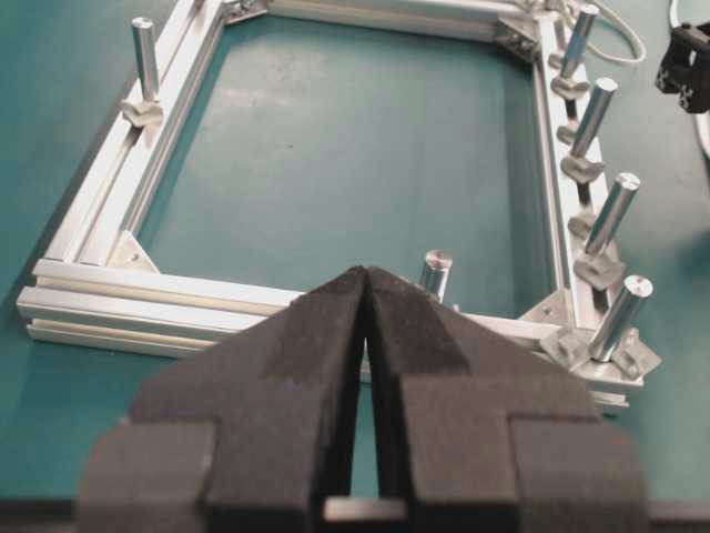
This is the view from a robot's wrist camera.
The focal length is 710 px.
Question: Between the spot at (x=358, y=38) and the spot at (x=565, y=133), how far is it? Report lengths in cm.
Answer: 20.1 centimeters.

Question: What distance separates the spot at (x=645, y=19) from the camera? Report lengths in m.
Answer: 0.626 meters.

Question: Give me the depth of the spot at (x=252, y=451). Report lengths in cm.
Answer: 7.1 centimeters.

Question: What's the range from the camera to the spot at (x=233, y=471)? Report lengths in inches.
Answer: 2.7 inches.

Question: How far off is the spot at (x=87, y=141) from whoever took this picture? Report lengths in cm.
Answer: 46.2 centimeters.

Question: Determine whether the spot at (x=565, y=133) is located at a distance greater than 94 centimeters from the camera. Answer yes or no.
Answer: No.

